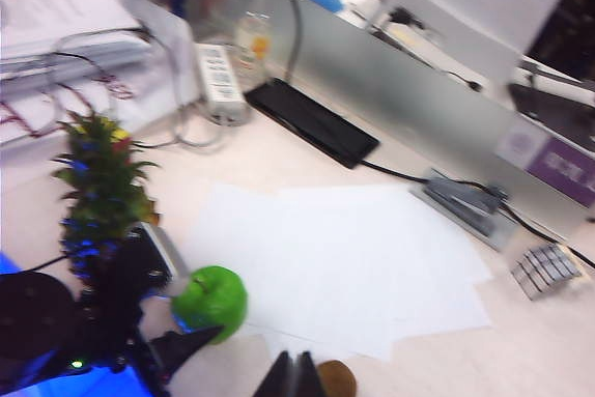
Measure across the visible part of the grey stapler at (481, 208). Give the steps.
Actual size ≈ 16.8 cm
Edge pixels: (432, 174), (513, 230)
Size in pixels = √((513 − 432)² + (230 − 174)²) = 98 px
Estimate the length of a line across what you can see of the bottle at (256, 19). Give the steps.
Actual size ≈ 5.0 cm
Edge pixels: (241, 18), (267, 20)
Size in pixels = √((267 − 241)² + (20 − 18)²) = 26 px
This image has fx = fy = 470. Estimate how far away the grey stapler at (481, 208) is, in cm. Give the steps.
Distance from the camera = focal length × actual size / size in pixels = 470 × 16.8 / 98 = 80.6 cm
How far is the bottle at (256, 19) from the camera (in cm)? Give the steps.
Distance from the camera = focal length × actual size / size in pixels = 470 × 5.0 / 26 = 90.4 cm
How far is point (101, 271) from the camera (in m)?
0.456
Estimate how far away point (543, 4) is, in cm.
79.0
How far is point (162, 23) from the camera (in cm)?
85.2
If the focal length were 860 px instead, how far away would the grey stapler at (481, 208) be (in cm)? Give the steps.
Distance from the camera = focal length × actual size / size in pixels = 860 × 16.8 / 98 = 147.4 cm
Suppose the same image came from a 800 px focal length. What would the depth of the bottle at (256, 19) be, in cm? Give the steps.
Distance from the camera = focal length × actual size / size in pixels = 800 × 5.0 / 26 = 153.8 cm
